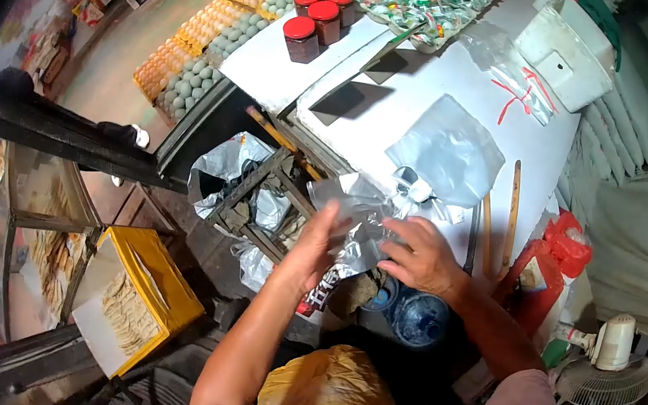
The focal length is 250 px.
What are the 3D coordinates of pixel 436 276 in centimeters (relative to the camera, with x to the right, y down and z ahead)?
(17.4, 11.2, 34.9)

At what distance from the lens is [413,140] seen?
465 mm

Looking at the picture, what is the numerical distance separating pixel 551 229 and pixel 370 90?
0.610 meters

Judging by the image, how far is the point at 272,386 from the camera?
22.40 inches

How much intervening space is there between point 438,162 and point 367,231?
0.196 meters

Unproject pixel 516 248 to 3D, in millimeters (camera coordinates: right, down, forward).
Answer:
(432, 95, 438)

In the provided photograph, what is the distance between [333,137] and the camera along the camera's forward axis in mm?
487

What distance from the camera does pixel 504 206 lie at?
0.445 meters

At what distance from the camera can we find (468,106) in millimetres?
483

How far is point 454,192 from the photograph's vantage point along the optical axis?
0.440m

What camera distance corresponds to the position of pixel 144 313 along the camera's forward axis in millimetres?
776

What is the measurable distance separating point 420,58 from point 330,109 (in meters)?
0.272

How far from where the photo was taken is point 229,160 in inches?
27.56

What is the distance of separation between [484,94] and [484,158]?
18.7 cm

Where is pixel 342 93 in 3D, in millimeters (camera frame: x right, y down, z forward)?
(38, -230, 497)

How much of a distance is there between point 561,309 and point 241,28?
1.399 m

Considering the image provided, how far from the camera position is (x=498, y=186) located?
0.447 meters

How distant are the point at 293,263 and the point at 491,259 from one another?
0.395 meters
